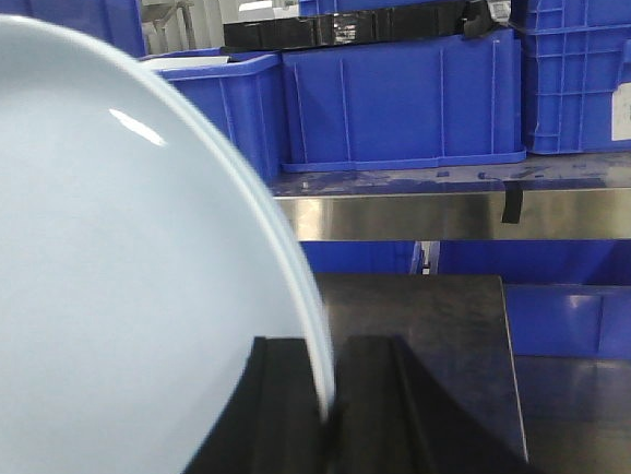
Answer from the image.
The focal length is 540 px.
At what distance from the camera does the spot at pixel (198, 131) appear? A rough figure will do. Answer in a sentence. The spot at pixel (198, 131) sits about 12 cm away.
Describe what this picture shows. A smooth white dish-like object fills the left side close to the camera, with dark gripper fingers at the bottom and blue plastic bins on a metal shelf behind.
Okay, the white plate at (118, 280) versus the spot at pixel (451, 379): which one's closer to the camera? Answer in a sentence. That's the white plate at (118, 280).
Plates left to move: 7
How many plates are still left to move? 7 plates
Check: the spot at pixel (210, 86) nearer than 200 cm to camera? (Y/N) Y
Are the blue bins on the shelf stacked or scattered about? Some of the blue bins are stacked on top of each other.
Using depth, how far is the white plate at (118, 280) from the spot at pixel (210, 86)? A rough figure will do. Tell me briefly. About 61 cm apart.
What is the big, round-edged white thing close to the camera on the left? a white plate or dish
